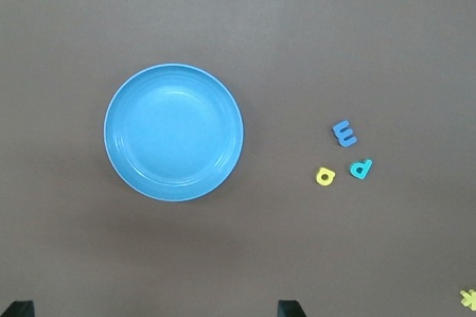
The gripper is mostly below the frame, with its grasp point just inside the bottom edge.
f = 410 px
- Give the along-axis distance from the fingertip plane to the blue plate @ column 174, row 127.
- 44.2cm
